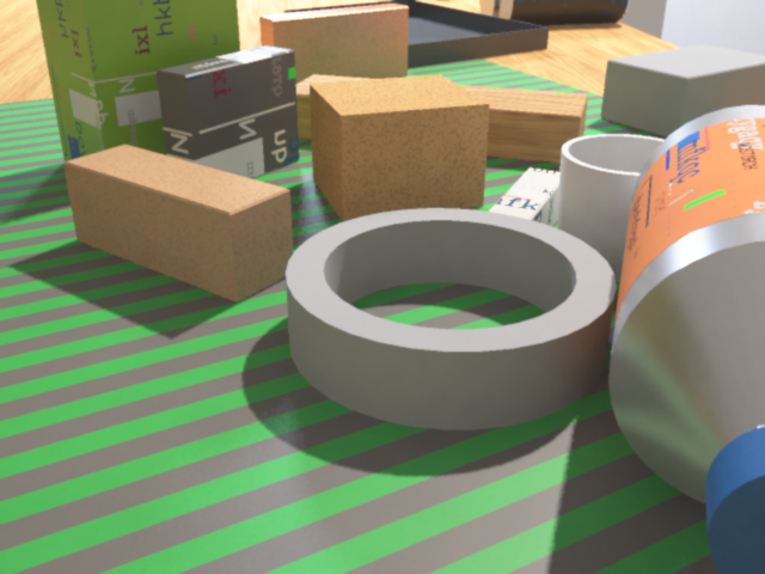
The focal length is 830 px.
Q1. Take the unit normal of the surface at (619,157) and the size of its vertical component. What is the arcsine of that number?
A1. 2°

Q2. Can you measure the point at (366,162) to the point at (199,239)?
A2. 9 cm

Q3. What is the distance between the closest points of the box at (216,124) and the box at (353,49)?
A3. 12 cm

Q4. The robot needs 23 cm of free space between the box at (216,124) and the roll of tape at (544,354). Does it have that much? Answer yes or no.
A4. No

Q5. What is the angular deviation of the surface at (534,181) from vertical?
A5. 90°

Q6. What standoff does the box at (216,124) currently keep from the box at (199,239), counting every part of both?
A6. 3 cm

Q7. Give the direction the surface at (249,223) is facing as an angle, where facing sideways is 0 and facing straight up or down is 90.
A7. 0°

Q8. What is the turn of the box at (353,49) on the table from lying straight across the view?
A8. 35°

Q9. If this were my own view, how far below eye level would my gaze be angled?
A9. 27°

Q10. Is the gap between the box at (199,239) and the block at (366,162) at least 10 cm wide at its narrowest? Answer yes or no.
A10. No

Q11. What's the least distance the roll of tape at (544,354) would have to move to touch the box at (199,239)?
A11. 2 cm

